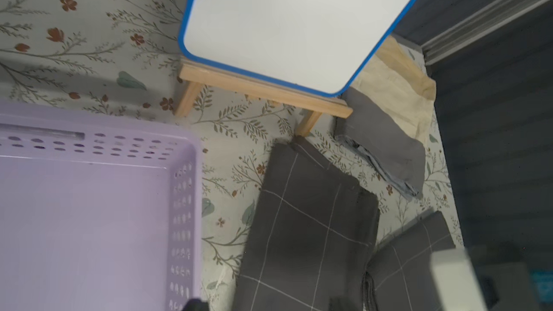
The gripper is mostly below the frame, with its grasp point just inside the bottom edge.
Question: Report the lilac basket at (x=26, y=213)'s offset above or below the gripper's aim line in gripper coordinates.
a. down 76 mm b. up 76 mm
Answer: a

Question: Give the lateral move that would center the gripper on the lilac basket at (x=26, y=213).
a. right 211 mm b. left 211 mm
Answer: b

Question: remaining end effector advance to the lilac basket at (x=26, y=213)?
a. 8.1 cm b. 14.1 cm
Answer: b

